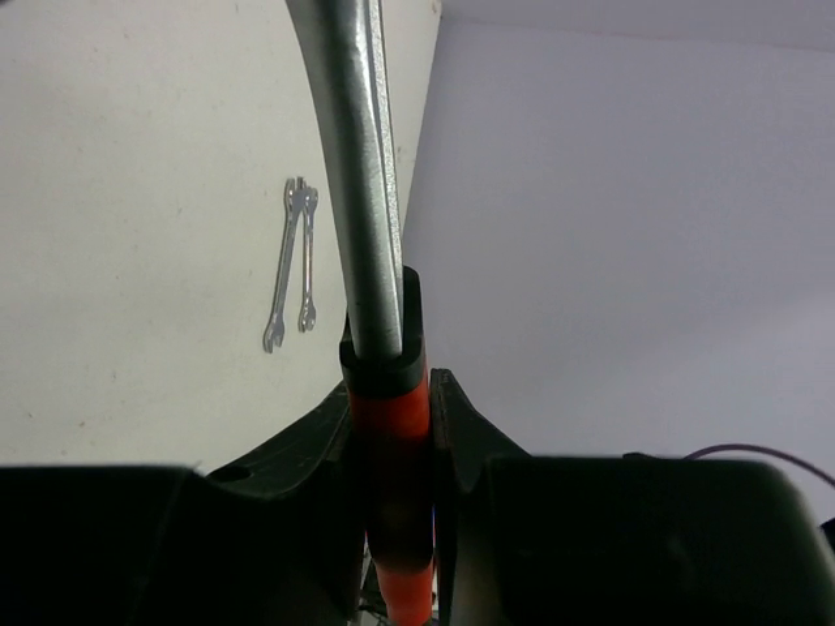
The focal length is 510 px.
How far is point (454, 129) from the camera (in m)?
0.858
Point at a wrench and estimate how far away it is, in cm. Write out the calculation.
Position in the image: (296, 192)
Edge pixels: (278, 346), (302, 179)
Span in the image = sqrt((302 - 278)^2 + (346 - 179)^2) = 169 px
Real span: about 15.4 cm
Depth = focal length * real span / span in the image = 510 * 15.4 / 169 = 46.5 cm
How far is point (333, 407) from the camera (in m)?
0.107
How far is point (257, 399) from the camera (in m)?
0.461
